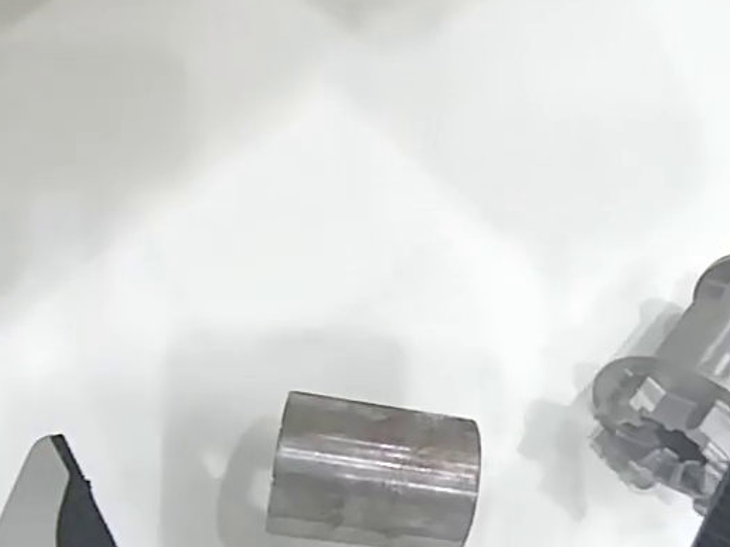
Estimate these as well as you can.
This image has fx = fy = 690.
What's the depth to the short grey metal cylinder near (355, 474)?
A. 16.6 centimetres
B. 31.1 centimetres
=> A.
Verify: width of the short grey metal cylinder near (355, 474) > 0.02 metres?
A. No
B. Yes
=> B.
